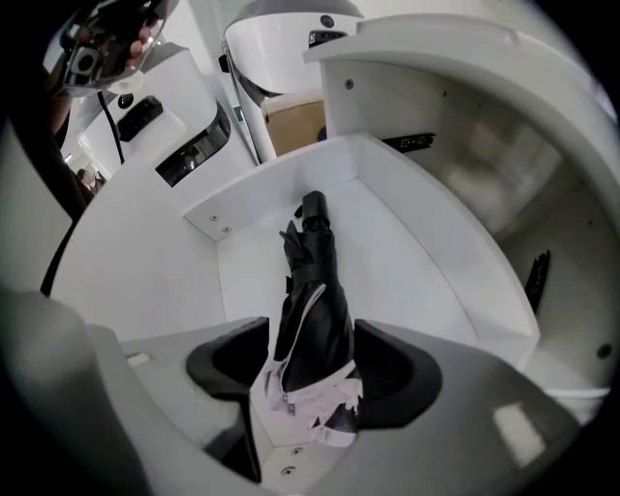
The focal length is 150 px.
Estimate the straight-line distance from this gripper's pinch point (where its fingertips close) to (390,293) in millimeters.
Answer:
113

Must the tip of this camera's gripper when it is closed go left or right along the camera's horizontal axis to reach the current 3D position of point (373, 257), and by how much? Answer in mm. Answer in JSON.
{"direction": "right", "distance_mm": 88}

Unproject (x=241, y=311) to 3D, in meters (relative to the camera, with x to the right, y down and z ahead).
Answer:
(-0.090, 0.085, 0.172)

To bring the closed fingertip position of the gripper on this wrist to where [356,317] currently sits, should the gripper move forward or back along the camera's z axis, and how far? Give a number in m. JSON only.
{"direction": "forward", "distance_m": 0.044}

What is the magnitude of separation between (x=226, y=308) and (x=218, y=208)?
0.142 meters

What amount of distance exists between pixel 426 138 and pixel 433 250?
303 millimetres

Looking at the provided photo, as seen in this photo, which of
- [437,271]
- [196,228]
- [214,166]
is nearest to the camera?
[437,271]

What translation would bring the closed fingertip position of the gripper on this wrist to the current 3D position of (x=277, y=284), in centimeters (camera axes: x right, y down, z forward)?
(-3.6, -0.4, 7.6)

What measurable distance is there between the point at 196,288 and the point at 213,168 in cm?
49.6

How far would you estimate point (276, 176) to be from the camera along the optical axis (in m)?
0.192

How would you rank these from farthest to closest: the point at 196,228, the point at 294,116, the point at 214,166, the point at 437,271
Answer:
1. the point at 214,166
2. the point at 294,116
3. the point at 196,228
4. the point at 437,271

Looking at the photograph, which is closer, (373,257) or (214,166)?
(373,257)

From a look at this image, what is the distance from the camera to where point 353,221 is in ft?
0.681

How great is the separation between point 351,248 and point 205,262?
205 millimetres

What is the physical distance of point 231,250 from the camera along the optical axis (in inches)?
8.54

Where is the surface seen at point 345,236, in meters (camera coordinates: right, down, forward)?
(0.048, -0.014, 0.198)

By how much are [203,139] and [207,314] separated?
55.3cm

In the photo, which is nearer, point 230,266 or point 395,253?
point 395,253

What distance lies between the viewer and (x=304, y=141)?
287 millimetres

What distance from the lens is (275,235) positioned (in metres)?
0.216

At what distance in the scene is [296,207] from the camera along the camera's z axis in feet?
0.768

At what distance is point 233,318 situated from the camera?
6.63 inches

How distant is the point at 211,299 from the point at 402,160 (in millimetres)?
294

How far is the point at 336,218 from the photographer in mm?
214

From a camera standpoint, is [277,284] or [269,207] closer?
[277,284]

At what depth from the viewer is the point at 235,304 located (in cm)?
17.7

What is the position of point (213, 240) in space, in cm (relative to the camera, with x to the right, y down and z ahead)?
(-16.6, -1.0, 22.4)
